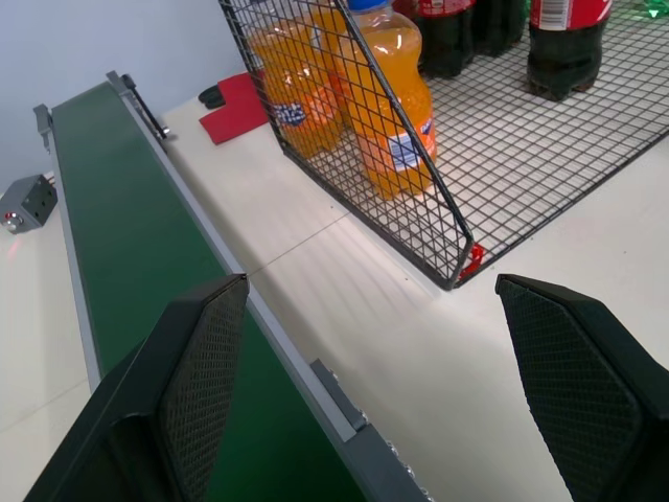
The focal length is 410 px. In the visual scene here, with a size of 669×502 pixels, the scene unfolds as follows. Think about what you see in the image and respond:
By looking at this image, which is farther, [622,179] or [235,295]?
[622,179]

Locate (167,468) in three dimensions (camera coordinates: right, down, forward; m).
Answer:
(-0.025, 0.032, 0.061)

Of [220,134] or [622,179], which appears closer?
[622,179]

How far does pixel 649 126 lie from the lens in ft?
1.115

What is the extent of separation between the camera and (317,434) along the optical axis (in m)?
0.163

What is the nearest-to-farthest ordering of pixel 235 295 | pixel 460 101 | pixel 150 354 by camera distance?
1. pixel 150 354
2. pixel 235 295
3. pixel 460 101

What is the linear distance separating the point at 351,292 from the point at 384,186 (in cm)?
9.2

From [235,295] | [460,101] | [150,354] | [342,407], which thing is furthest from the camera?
[460,101]

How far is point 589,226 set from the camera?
28.7 centimetres

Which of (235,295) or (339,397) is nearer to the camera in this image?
(235,295)

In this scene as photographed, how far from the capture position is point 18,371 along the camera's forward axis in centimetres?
35.3

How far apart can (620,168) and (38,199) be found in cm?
59.6

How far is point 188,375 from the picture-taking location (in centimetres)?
6.6

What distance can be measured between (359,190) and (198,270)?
0.171 m

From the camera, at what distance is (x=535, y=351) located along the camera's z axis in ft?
0.284

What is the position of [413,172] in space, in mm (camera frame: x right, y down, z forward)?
(60, -61, 313)

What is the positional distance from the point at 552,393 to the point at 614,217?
26.4 centimetres

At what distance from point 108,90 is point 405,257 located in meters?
0.485

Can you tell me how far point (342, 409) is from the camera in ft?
0.553

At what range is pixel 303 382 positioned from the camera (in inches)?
7.12

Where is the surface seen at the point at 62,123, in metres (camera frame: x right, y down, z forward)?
(-0.341, -0.161, 0.509)

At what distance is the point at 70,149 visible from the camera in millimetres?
451

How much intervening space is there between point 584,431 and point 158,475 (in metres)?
0.069
